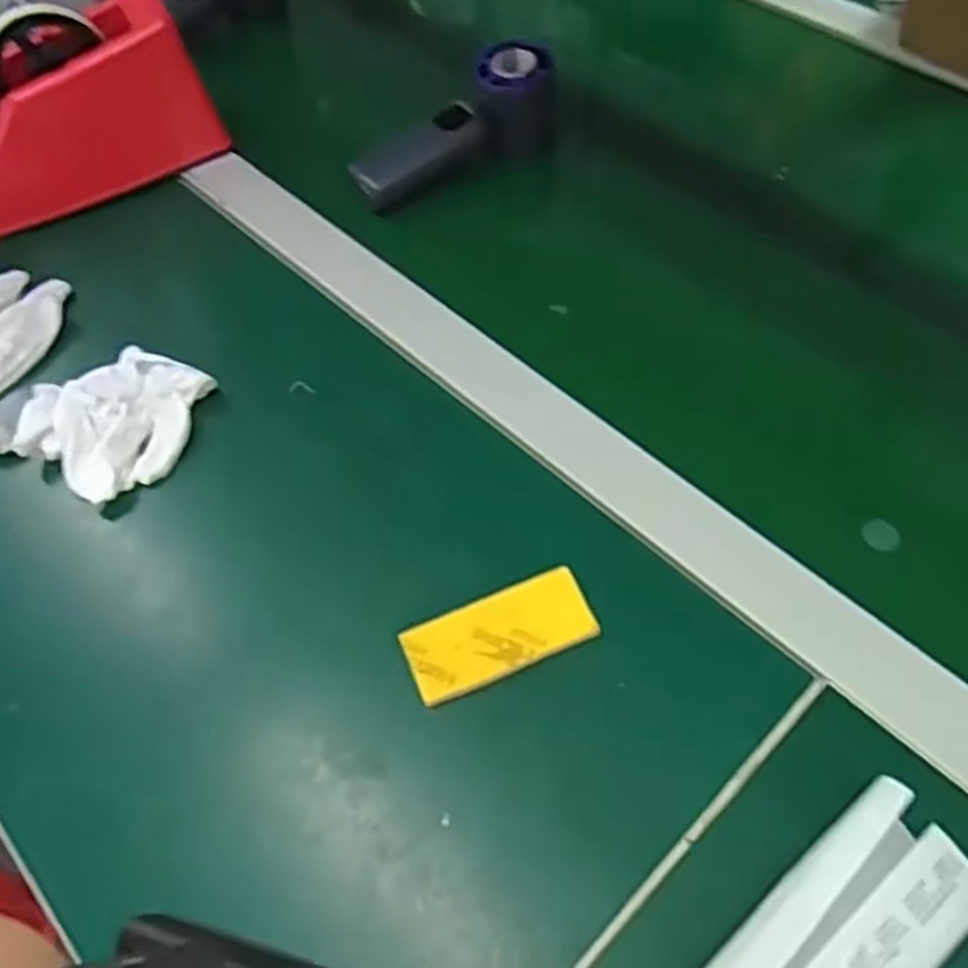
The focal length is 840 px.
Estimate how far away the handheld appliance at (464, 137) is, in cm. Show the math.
Opposite edges: (348, 165), (555, 86)
Physical size ≈ 15.1 cm
Size in the image = √((555 - 348)² + (165 - 86)²) = 222 px
Depth = focal length · physical size / size in the image = 840 · 15.1 / 222 = 57.1 cm
